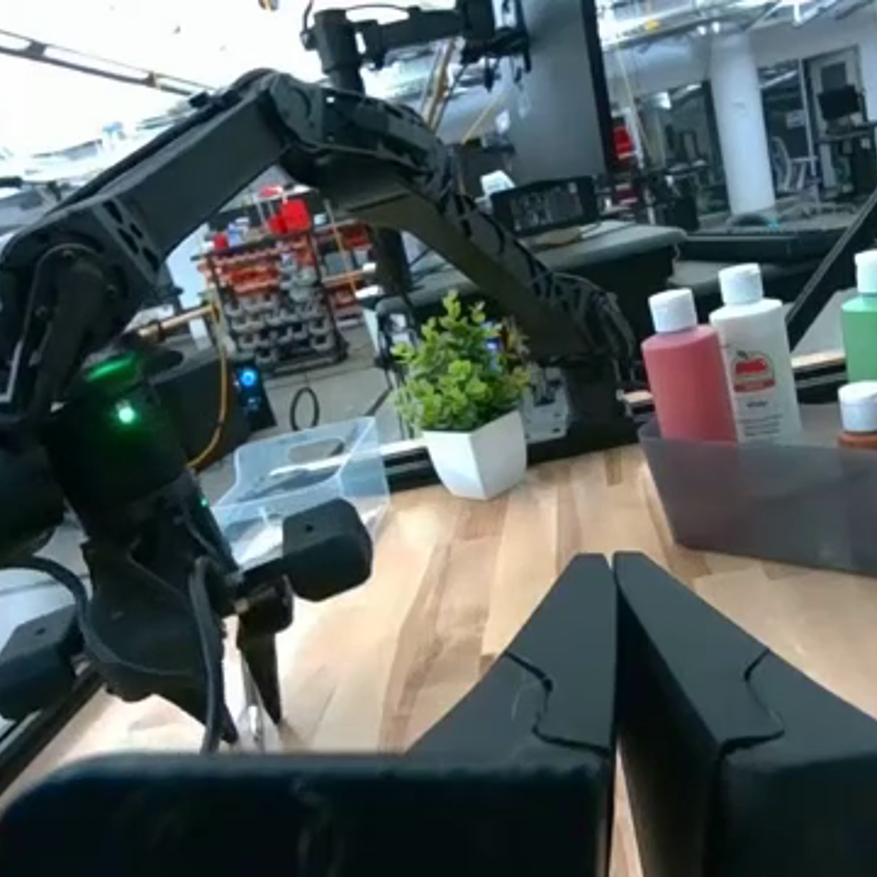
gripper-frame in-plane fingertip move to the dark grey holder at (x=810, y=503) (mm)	right by 146, down by 131
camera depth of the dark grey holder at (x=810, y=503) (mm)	455
